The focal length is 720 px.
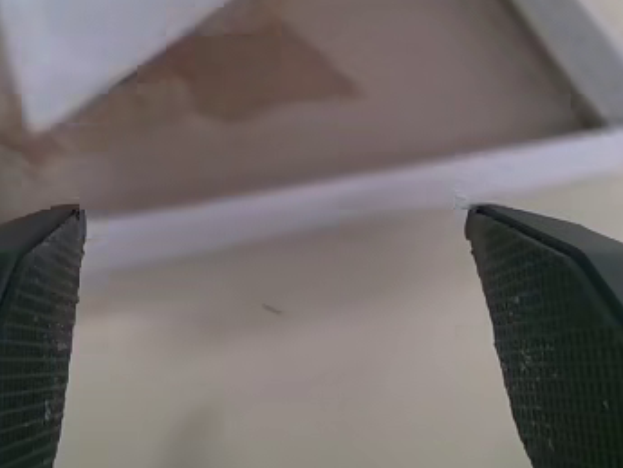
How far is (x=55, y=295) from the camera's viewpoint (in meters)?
0.08

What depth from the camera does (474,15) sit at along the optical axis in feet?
0.84

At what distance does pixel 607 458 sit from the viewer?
0.242 ft

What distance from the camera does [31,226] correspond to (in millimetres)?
84

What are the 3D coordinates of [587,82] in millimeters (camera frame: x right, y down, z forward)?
(92, -51, 249)

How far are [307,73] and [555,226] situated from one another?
13.7 cm

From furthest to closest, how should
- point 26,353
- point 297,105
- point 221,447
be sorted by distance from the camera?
1. point 297,105
2. point 221,447
3. point 26,353

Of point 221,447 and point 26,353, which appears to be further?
point 221,447

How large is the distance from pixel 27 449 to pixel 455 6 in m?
0.23

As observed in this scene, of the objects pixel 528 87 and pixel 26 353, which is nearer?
pixel 26 353

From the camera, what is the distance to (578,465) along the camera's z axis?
0.08m

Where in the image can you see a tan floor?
[269,371]

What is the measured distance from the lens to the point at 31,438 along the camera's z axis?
0.238 feet

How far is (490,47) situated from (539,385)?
184 millimetres

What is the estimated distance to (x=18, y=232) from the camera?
0.262 ft

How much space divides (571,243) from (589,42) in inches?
7.55

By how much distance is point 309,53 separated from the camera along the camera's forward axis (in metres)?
0.22

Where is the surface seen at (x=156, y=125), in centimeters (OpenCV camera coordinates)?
(-4.2, -2.9, 18.7)
